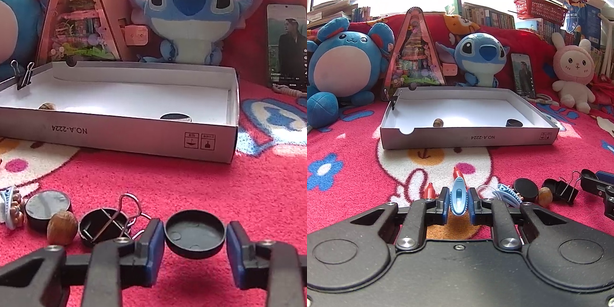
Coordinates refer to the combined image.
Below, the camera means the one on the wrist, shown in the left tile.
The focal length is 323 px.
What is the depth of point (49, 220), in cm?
17.9
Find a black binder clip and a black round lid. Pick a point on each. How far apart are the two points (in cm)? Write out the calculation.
Black binder clip: pixel (105, 226), depth ≈ 18.2 cm
Black round lid: pixel (194, 234), depth ≈ 16.0 cm
Difference in the image plane ≈ 5.3 cm
Depth difference = 18.2 − 16.0 = 2.2 cm
Straight-line distance = √(difference in the image plane² + depth difference²) = √(5.3² + 2.2²) = 5.7 cm
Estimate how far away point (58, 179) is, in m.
0.24
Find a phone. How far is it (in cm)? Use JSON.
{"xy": [289, 46], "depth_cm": 51.1}
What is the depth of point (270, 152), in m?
0.30
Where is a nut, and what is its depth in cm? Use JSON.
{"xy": [62, 227], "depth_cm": 17.7}
